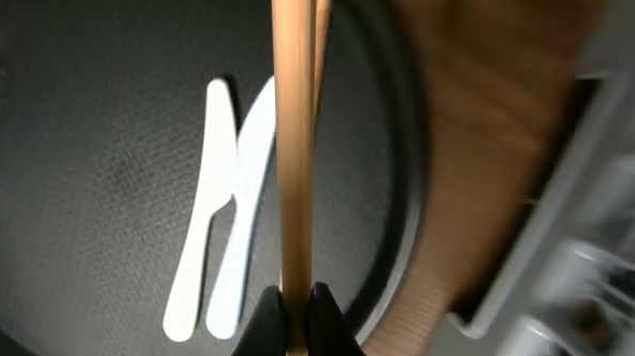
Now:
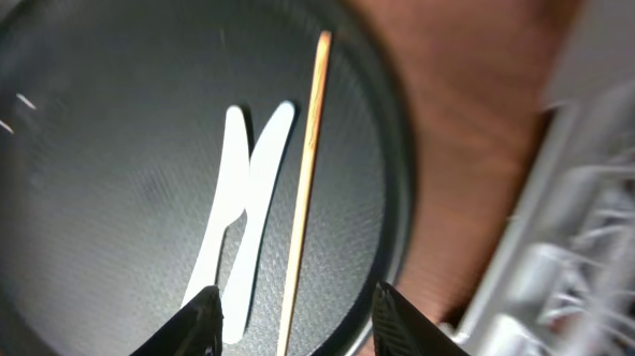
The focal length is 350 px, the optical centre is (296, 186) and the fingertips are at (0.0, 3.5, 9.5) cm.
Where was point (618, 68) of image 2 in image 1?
out of view
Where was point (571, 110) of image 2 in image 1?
[616, 85]
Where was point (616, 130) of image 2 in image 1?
out of view
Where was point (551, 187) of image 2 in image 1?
[590, 175]
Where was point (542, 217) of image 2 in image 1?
[577, 210]
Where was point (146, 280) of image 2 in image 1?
[125, 274]
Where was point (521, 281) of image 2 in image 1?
[550, 282]
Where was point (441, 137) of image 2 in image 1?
[453, 109]
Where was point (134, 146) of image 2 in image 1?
[99, 124]
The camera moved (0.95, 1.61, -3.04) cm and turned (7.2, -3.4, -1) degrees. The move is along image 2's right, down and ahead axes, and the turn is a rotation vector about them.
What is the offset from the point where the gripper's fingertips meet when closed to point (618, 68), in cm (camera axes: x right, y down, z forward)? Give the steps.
In image 1: out of view, so can't triangulate
Depth ≈ 16.5 cm
Right of the camera ≈ 15.4 cm
Down from the camera ≈ -5.7 cm
Offset = (right, down, depth) - fingertips = (15.4, -5.7, 16.5) - (0.0, 3.5, 9.5) = (15.4, -9.2, 7.0) cm
Would closing now pinch that exact spot? no
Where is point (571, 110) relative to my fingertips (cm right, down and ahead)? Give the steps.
In image 1: (616, 85)
Lens distortion: small
With the camera's turn undone = (616, 85) rotated by (-7.2, 3.4, 1) degrees = (648, 133)
Shift in x = 648 - 571 = 77 px
Pixels from centre = 648 - 296 = 352 px
Depth = (focal length * move right - pixels from centre * move ahead) / shift = (350 * 0.95 - 352 * (-3.04)) / 77 = (332.5 - (-1070.08)) / 77 = 1402.58 / 77 = 18.2 cm
Right of the camera ≈ 14.5 cm
Down from the camera ≈ -4.0 cm
Offset = (right, down, depth) - fingertips = (14.5, -4.0, 18.2) - (0.0, 3.5, 9.5) = (14.5, -7.5, 8.7) cm
Would closing now pinch that exact spot? no
